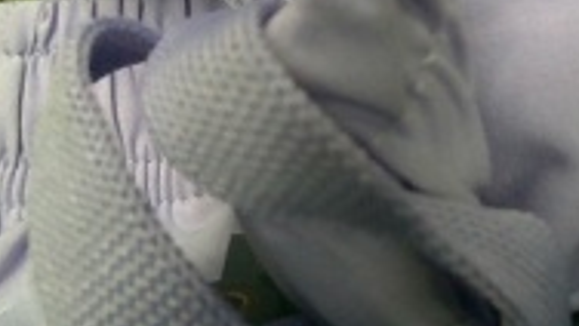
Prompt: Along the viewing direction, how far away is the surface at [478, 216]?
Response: ~2.5 in

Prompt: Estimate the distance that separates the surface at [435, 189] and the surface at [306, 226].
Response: ~0.5 in

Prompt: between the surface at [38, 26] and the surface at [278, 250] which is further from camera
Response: the surface at [38, 26]

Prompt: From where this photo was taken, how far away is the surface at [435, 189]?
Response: ~2.5 in

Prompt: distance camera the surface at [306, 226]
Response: ~2.5 in

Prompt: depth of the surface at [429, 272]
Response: ~2.6 in

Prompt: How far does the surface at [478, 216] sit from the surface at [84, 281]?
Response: ~1.5 in

